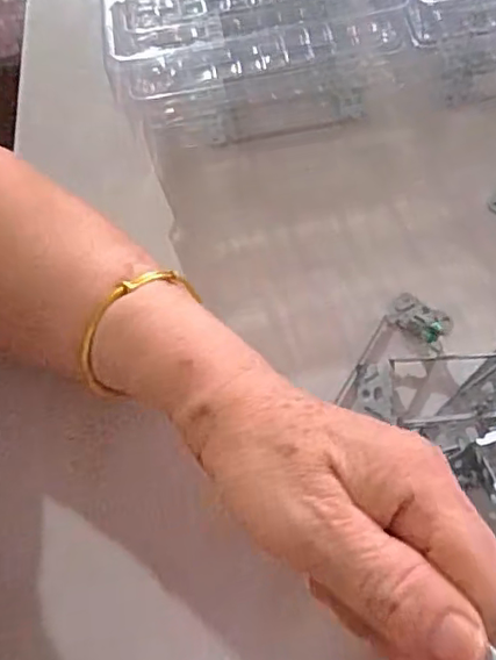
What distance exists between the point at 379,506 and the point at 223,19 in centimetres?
30.1

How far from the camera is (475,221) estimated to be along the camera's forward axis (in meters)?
0.382

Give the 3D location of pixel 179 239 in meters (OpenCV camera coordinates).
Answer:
(-0.040, -0.060, 0.411)

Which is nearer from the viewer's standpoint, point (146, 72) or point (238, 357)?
point (238, 357)

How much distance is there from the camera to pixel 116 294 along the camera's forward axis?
31.5cm

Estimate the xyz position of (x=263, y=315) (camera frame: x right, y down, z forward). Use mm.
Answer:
(11, -12, 384)

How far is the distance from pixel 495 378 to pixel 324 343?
0.093 metres

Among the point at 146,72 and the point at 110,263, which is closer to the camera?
the point at 110,263

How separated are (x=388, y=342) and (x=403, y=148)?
130 millimetres

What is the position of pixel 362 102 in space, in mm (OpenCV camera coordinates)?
(75, -148, 398)

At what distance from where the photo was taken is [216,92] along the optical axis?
388 millimetres

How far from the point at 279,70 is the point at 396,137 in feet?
0.294

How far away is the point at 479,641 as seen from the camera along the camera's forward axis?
213 millimetres

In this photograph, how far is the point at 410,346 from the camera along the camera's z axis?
36.0 centimetres

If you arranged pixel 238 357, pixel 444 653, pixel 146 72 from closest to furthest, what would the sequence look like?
1. pixel 444 653
2. pixel 238 357
3. pixel 146 72

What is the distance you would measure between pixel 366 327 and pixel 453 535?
6.33 inches

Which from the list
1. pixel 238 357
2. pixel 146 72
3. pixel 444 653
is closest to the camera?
pixel 444 653

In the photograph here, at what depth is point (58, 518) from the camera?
36.4cm

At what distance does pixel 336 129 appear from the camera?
41.4cm

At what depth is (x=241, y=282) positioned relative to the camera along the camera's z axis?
39.2 cm

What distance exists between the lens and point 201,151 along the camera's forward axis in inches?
16.77

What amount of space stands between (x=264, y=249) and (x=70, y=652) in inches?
8.67

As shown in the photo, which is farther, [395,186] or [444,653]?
[395,186]
